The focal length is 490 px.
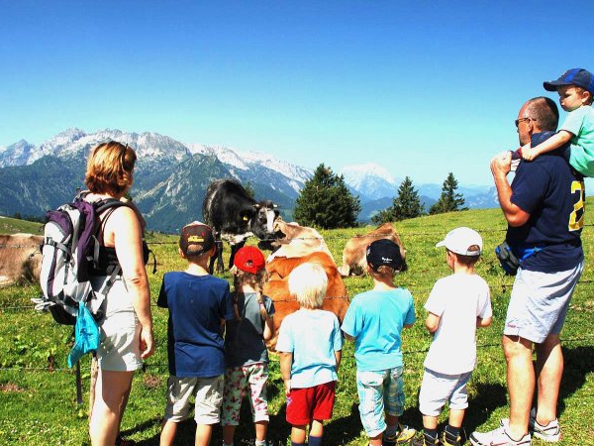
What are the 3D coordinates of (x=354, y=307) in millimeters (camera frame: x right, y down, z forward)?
(586, 862, 5004)

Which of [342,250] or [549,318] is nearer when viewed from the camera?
[549,318]

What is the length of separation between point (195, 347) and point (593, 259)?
49.0ft

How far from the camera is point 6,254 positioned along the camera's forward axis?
13603 millimetres

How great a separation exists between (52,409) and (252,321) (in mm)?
3197

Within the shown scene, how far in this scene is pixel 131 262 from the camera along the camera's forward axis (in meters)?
4.06

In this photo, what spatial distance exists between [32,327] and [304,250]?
554 cm

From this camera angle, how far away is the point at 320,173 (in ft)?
194

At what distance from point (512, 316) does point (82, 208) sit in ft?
14.3

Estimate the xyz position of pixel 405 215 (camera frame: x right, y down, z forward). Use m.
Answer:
(16.84, -1.15, 76.95)

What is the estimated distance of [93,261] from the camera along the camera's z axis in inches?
164

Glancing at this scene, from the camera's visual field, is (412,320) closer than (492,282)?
Yes

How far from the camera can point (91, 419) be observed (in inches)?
172

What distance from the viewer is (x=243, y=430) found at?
5.85m

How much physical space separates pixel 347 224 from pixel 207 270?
4989 cm

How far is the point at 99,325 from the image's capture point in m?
4.22

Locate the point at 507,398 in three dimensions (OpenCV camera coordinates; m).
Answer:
(2.75, 2.30, 6.51)

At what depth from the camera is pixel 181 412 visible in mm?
4764

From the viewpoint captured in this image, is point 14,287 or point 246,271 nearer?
point 246,271

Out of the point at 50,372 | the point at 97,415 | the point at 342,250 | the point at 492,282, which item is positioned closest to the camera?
the point at 97,415

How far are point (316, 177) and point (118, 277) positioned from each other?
181 ft

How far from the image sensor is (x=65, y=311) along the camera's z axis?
4.27 m

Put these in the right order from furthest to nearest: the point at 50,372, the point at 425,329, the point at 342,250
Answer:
the point at 342,250 → the point at 425,329 → the point at 50,372
